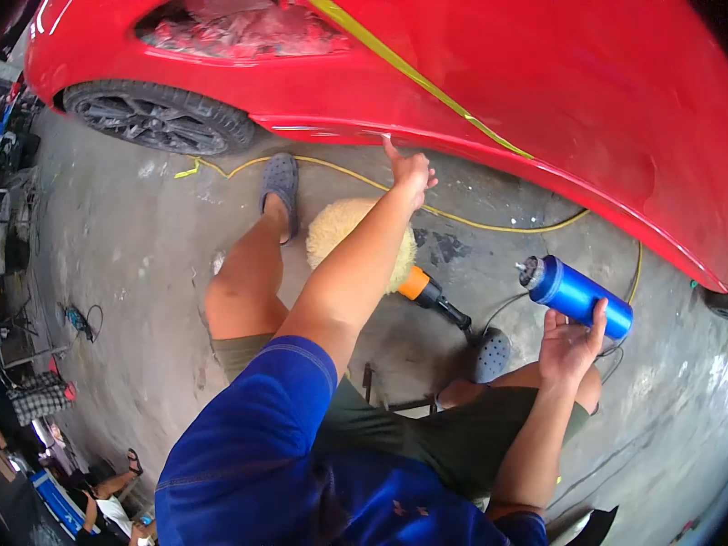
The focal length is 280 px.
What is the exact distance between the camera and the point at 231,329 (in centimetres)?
37.7

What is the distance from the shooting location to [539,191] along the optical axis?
27.47 inches

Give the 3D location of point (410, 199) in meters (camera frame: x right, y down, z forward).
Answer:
(0.077, -0.120, 0.443)

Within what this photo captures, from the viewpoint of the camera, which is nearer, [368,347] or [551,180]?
[551,180]

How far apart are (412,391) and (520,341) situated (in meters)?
0.373

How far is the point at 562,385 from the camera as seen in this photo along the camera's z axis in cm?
28.4

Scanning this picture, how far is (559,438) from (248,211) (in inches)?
39.71

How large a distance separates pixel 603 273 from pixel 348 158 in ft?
3.003

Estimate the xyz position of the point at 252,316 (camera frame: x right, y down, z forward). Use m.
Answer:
(-0.160, 0.063, 0.378)

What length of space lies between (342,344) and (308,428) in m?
0.127

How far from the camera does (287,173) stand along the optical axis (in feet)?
2.545

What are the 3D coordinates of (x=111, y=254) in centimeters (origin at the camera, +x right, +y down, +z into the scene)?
(-123.3, -9.9, 95.6)

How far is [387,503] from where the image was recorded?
0.212 m

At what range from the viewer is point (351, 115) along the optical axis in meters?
0.510

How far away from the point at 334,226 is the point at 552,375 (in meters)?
0.486

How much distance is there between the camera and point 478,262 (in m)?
0.744

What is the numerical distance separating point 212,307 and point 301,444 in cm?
27.1

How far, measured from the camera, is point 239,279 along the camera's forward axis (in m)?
0.411

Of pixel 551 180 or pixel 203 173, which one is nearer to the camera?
pixel 551 180

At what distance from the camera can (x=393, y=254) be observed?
41.3cm
